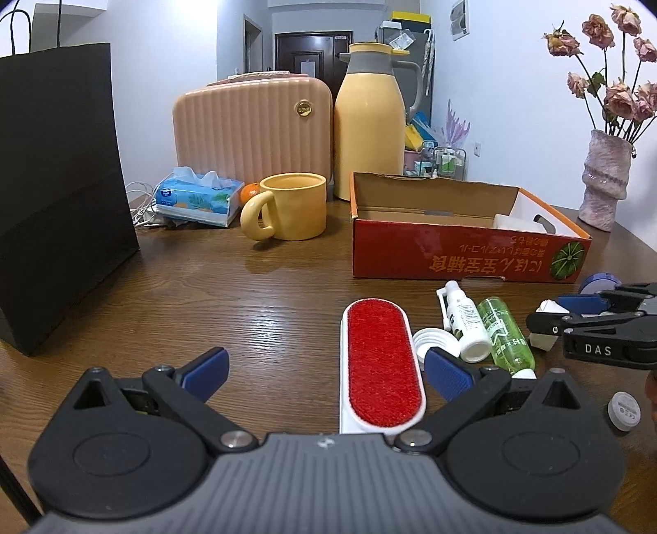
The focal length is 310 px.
(1) Would the surface at x=210, y=374 be farther from the viewpoint than the surface at x=119, y=59?
[a] Yes
[b] No
Solution: [b] No
(2) What is the direct line distance between the surface at x=276, y=298 and the surface at x=210, y=374?
[a] 14 cm
[b] 6 cm
[c] 20 cm
[d] 9 cm
Solution: [c] 20 cm
(3) Please report the distance between the lens and the surface at x=276, y=298.
[a] 12 cm
[b] 20 cm
[c] 8 cm
[d] 32 cm
Solution: [d] 32 cm
(4) Which of the surface at x=516, y=194 and the surface at x=225, y=386 is the camera farther from?
[a] the surface at x=225, y=386
[b] the surface at x=516, y=194
Solution: [b] the surface at x=516, y=194
